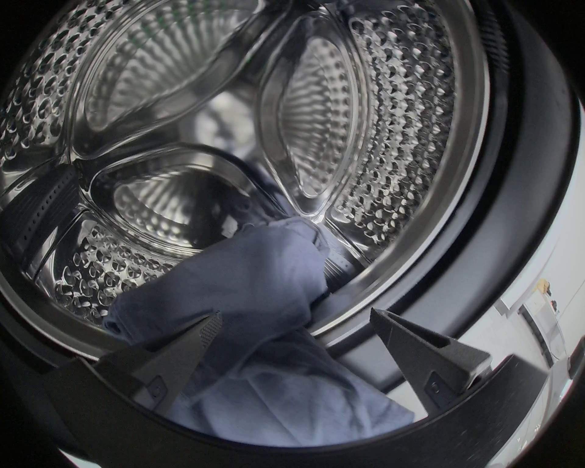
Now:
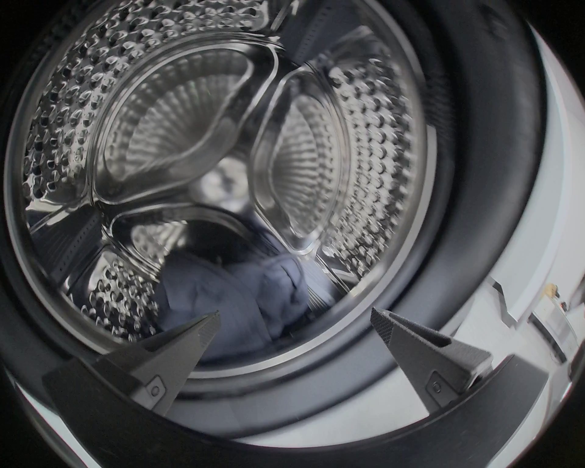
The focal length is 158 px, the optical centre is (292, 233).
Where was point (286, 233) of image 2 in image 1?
[294, 192]
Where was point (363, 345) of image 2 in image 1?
[408, 315]
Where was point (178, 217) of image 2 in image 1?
[166, 167]
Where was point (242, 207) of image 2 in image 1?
[244, 156]
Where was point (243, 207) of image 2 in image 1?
[246, 156]
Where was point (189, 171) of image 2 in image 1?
[179, 106]
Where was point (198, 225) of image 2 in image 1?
[191, 176]
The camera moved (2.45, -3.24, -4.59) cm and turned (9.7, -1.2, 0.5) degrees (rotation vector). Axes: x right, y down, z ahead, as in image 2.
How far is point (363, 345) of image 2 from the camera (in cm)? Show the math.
In image 1: (408, 315)
Lens distortion: too large to triangulate
Depth ≈ 13.1 cm
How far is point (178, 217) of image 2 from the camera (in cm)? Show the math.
In image 1: (166, 167)
Lens distortion: too large to triangulate
Depth ≈ 24.2 cm
